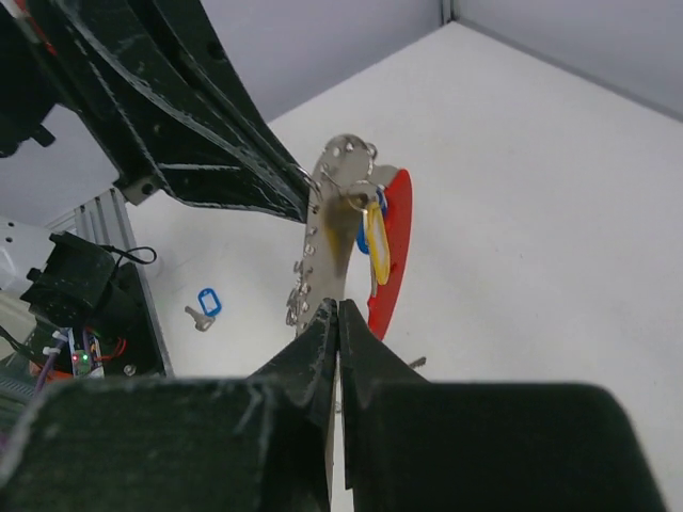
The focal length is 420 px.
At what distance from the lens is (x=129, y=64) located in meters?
0.16

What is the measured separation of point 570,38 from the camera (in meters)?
0.63

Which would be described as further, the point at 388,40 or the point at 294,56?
the point at 388,40

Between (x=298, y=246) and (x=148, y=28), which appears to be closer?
(x=148, y=28)

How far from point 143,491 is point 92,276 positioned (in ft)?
1.67

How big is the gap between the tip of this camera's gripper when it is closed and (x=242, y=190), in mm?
84

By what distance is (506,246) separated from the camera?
48.1 centimetres

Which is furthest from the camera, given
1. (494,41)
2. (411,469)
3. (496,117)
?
(494,41)

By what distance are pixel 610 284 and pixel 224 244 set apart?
0.48m

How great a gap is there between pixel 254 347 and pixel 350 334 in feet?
1.31

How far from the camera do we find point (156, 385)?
0.03 meters

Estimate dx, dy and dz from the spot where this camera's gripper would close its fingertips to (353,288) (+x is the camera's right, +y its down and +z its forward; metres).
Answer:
(0.014, 0.018, 0.350)

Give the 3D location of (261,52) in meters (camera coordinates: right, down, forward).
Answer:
(-0.142, -0.361, 0.721)

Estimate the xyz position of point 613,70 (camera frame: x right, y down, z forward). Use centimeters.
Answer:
(39.1, -27.3, 59.6)

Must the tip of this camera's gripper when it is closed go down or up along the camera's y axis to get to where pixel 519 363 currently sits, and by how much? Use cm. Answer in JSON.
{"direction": "down", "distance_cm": 8.4}

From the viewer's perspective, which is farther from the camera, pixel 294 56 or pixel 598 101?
pixel 294 56

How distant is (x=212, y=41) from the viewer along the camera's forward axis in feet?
0.59

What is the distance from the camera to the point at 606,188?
49.4 cm

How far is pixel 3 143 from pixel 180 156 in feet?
0.47

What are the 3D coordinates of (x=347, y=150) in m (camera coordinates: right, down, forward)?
(0.002, -0.047, 0.182)

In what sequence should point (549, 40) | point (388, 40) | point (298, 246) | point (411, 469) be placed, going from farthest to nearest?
1. point (388, 40)
2. point (549, 40)
3. point (298, 246)
4. point (411, 469)

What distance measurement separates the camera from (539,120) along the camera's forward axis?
588 mm

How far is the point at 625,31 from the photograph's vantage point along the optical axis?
0.55 metres

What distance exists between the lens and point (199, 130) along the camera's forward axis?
17.3cm

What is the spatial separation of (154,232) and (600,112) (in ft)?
2.21

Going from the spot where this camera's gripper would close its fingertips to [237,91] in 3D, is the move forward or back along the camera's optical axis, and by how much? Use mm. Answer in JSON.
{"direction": "forward", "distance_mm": 32}

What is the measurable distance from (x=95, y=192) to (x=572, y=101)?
2.619 feet
